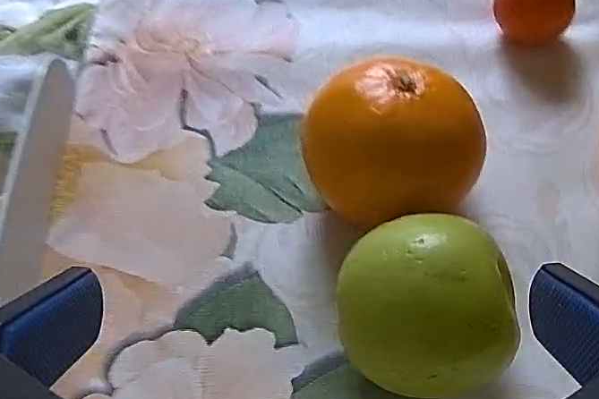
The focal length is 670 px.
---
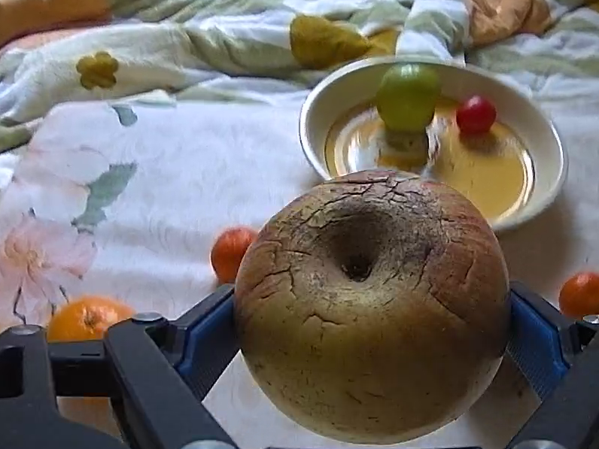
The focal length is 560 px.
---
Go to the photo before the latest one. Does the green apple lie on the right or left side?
right
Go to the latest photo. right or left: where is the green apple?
right
